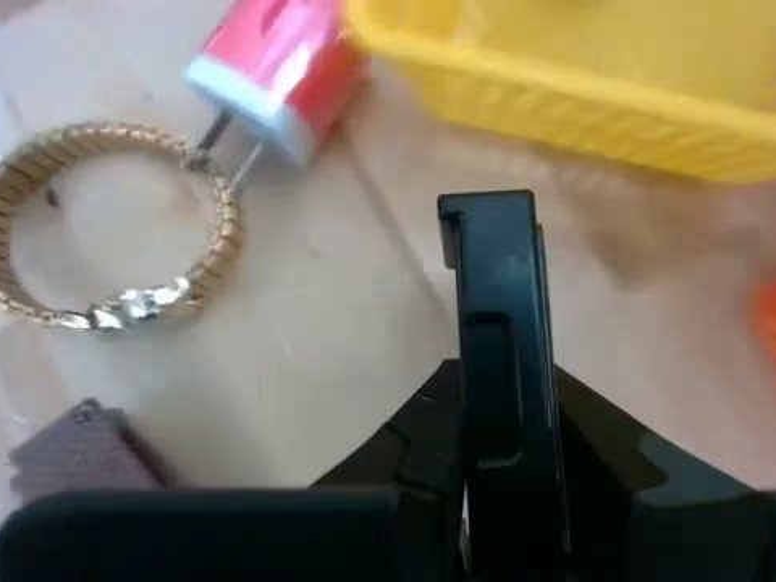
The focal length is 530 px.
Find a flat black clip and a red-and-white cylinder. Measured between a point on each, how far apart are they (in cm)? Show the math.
Flat black clip: at (497, 324), depth ≈ 7.4 cm
Red-and-white cylinder: at (277, 73), depth ≈ 11.2 cm
Gap across the image ≈ 6.7 cm
Depth gap = 11.2 − 7.4 = 3.8 cm
Straight-line distance = √(gap across the image² + depth gap²) = √(6.7² + 3.8²) = 7.7 cm
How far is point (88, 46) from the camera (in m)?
0.140
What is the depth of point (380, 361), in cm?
13.7
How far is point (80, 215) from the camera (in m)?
0.137
